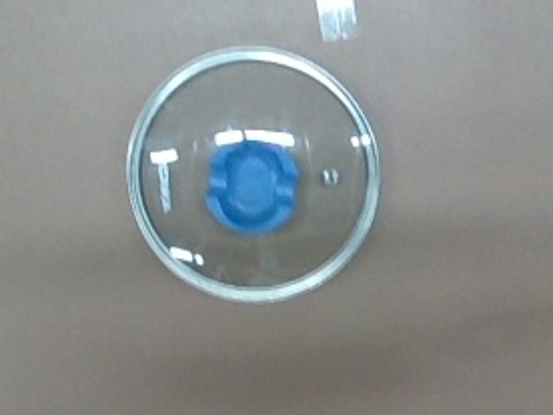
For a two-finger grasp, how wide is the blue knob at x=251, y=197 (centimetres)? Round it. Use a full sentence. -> In reality, the blue knob at x=251, y=197 is 5 cm wide.
